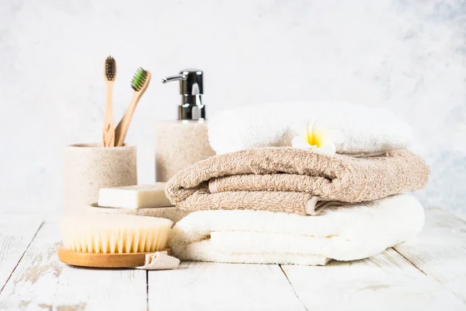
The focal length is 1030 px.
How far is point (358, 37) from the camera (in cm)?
148.7
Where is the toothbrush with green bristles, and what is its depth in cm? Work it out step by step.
Position in the image: (138, 92)
Endpoints: (116, 146), (145, 70)
Span in pixels = sqrt((145 - 116)^2 + (146 - 70)^2) = 81 px
Real span ≈ 9.8 cm
Distance = focal length * real span / span in pixels = 1030 * 9.8 / 81 = 124.6 cm
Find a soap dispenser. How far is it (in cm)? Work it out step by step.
Position in the image: (183, 129)
Endpoints: (167, 180), (196, 69)
Span in pixels = sqrt((196 - 167)^2 + (180 - 69)^2) = 115 px
Real span ≈ 13.6 cm
Distance = focal length * real span / span in pixels = 1030 * 13.6 / 115 = 121.8 cm
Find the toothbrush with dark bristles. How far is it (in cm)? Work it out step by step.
Position in the image: (108, 109)
Endpoints: (108, 146), (109, 56)
Span in pixels = sqrt((109 - 108)^2 + (146 - 56)^2) = 90 px
Real span ≈ 10.8 cm
Distance = focal length * real span / span in pixels = 1030 * 10.8 / 90 = 123.6 cm
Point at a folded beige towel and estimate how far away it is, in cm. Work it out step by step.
Position in the image: (292, 179)
Endpoints: (166, 186), (427, 172)
Span in pixels = sqrt((427 - 166)^2 + (186 - 172)^2) = 261 px
Real span ≈ 26.1 cm
Distance = focal length * real span / span in pixels = 1030 * 26.1 / 261 = 103.0 cm
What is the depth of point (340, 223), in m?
1.003
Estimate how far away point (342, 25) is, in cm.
148.3
